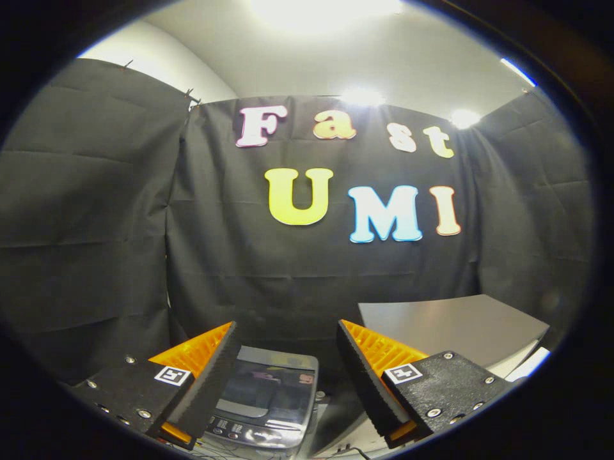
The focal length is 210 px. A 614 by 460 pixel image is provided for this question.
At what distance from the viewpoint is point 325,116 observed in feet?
3.479

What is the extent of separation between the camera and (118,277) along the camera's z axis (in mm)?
531

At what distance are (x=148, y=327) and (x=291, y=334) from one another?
0.662 metres

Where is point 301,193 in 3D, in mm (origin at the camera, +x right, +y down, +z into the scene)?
(-25, -203, 992)

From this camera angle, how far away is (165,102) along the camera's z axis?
2.535ft

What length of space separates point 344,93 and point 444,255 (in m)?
3.072

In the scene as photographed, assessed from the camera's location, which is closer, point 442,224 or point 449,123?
point 442,224

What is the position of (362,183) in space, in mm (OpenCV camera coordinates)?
(273, -262, 985)

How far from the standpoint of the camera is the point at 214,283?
0.867 metres

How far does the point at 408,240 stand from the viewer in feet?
3.018

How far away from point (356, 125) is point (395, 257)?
85.1 centimetres

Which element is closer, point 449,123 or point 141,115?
point 141,115

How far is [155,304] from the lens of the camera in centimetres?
65.8

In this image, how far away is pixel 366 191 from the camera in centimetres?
97.5

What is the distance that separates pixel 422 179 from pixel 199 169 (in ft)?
3.774

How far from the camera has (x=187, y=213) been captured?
0.856 meters

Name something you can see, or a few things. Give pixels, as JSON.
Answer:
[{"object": "washing machine", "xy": [268, 398]}, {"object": "grey table", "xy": [453, 326]}]

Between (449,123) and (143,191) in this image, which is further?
(449,123)
